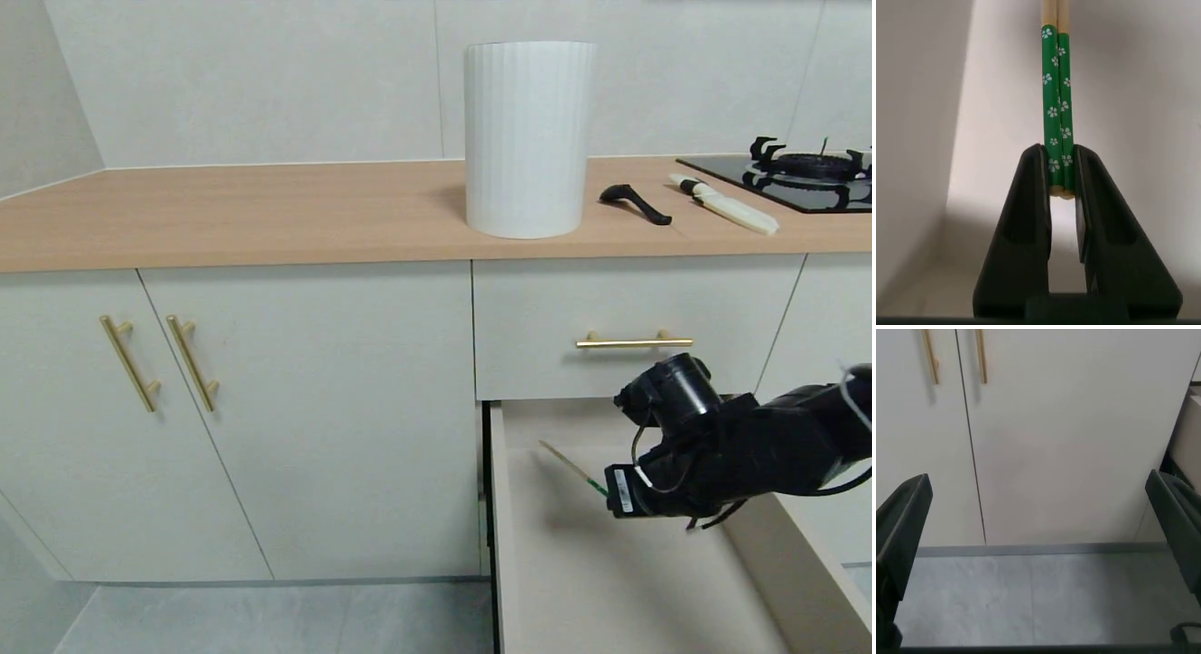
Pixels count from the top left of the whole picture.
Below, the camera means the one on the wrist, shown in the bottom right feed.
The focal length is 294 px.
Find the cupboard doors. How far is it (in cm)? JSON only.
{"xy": [1001, 428], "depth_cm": 55.3}
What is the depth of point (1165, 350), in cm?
47.1
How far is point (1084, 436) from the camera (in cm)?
56.9
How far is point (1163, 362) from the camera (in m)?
0.483
